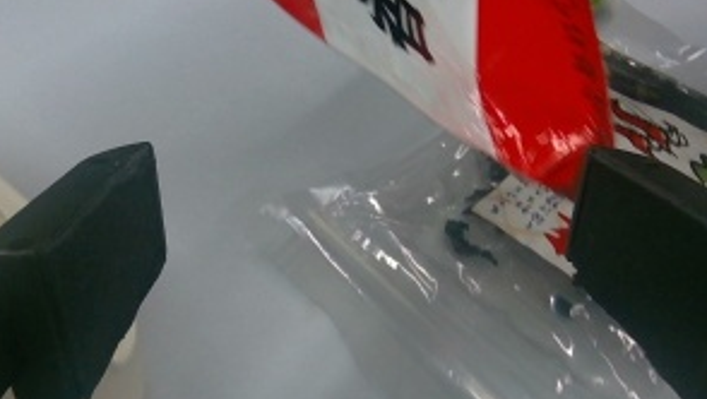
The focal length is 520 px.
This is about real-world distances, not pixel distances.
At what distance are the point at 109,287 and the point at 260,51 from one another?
24.8cm

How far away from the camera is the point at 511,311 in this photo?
0.216 m

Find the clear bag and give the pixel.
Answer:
(498, 306)

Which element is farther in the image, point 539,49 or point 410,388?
point 410,388

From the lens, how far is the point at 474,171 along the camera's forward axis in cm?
26.7

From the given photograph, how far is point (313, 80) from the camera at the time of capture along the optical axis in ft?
0.966

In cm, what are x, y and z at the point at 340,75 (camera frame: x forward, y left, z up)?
(30.1, 0.8, 7.2)

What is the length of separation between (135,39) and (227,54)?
54 millimetres

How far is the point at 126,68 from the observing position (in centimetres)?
27.9

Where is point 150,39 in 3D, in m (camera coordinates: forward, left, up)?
(0.298, 0.118, 0.093)

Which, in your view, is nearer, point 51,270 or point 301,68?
point 51,270

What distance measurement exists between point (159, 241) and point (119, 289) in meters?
0.017

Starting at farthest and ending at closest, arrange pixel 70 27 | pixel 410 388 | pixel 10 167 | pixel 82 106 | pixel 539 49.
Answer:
1. pixel 70 27
2. pixel 82 106
3. pixel 10 167
4. pixel 410 388
5. pixel 539 49

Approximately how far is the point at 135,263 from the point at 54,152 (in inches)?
7.11

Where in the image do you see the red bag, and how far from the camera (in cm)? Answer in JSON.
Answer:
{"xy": [450, 18], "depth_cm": 14.8}

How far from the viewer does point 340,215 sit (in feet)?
0.775

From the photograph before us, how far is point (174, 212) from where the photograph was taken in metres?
0.223

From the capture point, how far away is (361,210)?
24.0 cm

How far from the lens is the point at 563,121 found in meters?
0.139
